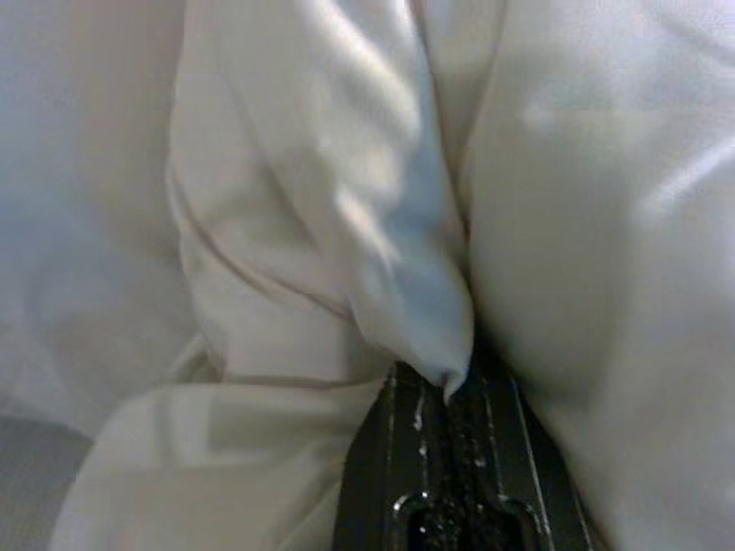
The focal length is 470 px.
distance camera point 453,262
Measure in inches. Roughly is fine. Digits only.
3
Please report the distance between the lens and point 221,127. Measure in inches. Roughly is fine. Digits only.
4
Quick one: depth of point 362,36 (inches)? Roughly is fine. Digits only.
3
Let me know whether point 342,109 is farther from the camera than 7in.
no
